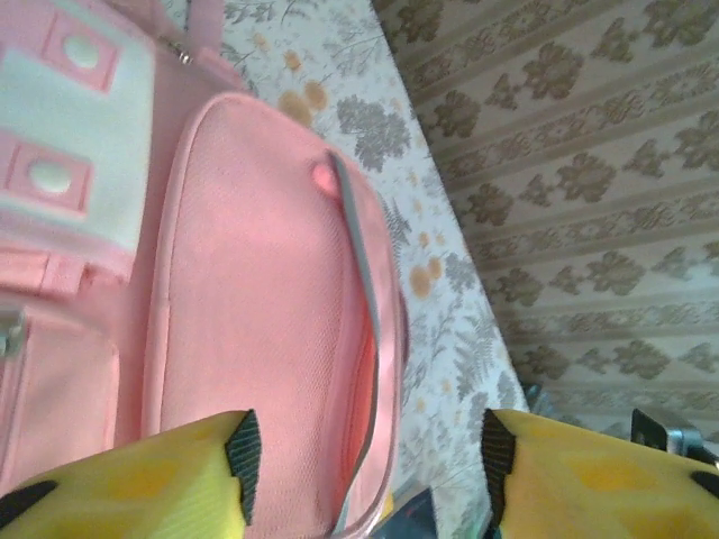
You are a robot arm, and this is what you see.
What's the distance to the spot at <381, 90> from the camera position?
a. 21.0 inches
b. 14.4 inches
a
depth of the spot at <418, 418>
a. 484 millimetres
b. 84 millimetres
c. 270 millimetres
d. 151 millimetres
a
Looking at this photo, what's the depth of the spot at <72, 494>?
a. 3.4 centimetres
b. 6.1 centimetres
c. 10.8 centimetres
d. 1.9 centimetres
b
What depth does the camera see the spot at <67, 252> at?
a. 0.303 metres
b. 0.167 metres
b
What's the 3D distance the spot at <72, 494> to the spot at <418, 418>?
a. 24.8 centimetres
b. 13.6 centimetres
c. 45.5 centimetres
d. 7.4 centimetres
c
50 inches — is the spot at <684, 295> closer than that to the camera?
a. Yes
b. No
a
